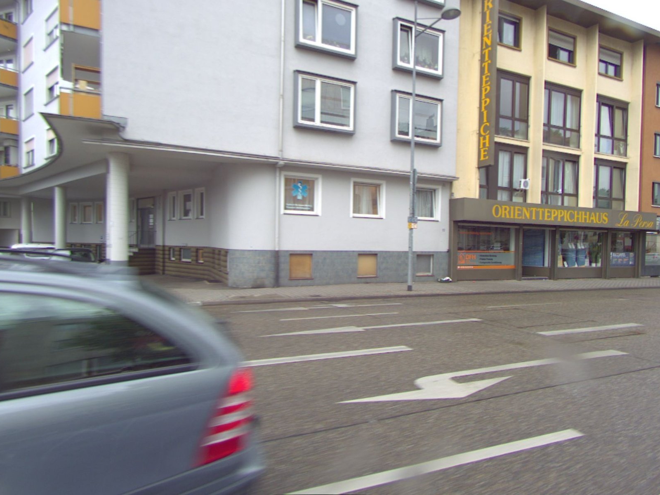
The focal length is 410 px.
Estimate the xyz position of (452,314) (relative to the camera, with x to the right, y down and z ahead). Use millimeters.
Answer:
(2799, 1475, 9309)

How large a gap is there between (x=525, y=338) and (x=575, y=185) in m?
18.1

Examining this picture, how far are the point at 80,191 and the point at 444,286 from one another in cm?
2180

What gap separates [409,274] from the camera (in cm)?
1685

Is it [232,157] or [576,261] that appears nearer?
[232,157]

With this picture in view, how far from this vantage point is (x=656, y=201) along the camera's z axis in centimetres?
2479

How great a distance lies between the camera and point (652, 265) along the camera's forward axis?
24.7 metres

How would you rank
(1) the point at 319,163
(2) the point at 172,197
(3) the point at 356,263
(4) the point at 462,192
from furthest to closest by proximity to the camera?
(2) the point at 172,197
(4) the point at 462,192
(3) the point at 356,263
(1) the point at 319,163

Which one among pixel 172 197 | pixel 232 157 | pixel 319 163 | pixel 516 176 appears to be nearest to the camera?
pixel 232 157

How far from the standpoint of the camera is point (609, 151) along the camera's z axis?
23.3m

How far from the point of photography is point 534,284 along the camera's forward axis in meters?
17.4

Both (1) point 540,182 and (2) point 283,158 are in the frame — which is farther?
(1) point 540,182

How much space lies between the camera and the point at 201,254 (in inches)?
760

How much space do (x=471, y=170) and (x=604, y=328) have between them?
11.1 metres

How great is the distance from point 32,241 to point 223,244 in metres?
16.5

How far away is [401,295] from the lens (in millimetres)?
13380

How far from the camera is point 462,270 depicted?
1811 cm

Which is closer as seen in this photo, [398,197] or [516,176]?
[398,197]

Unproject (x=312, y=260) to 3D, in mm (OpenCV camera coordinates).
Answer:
(-674, 464, 15004)

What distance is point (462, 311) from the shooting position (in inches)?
390

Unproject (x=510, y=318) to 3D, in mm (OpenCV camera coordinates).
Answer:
(3948, 1489, 8960)

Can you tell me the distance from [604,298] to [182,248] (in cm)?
1804

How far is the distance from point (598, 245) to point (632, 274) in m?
3.11
